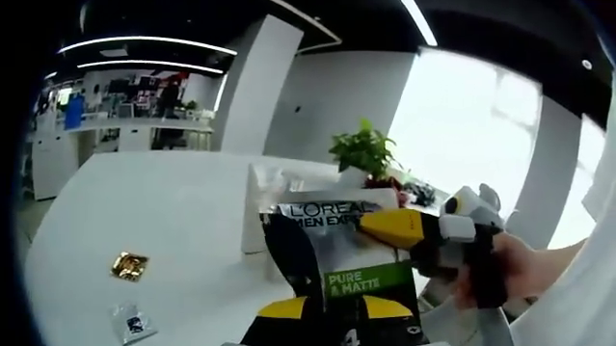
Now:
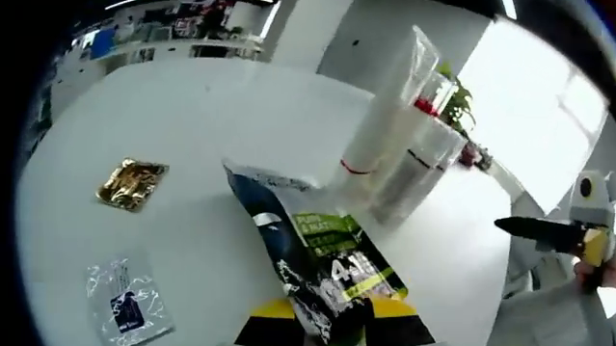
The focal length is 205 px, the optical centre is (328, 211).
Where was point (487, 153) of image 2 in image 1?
[428, 188]
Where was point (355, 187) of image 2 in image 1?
[253, 262]
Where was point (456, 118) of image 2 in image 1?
[383, 167]
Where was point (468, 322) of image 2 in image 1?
hidden
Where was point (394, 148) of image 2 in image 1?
hidden
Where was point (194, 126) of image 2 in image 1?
[159, 229]
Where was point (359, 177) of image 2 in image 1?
[252, 256]
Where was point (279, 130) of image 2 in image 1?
[212, 227]
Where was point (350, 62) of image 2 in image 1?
[295, 130]
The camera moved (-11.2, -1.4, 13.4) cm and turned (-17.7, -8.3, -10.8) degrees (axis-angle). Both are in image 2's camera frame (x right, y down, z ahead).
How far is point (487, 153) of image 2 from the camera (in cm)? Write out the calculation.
Same point in image 1: (428, 188)
Lens distortion: too large to triangulate
Depth ≈ 114.1 cm
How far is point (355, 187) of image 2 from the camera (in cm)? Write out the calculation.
Same point in image 1: (253, 262)
Lens distortion: too large to triangulate
Depth ≈ 21.4 cm
